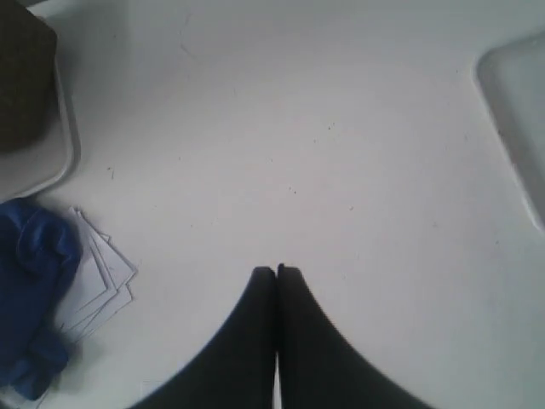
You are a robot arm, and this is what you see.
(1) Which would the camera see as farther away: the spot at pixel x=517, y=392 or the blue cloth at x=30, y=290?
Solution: The blue cloth at x=30, y=290.
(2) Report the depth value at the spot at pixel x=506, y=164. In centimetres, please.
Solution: Approximately 36.5 cm.
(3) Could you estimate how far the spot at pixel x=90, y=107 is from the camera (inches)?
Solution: Approximately 20.3 in.
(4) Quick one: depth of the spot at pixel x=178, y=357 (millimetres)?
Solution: Approximately 385 mm.
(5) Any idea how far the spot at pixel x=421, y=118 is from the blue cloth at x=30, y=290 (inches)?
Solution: Approximately 16.5 in.
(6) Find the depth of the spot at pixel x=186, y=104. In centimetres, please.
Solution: Approximately 47.9 cm.
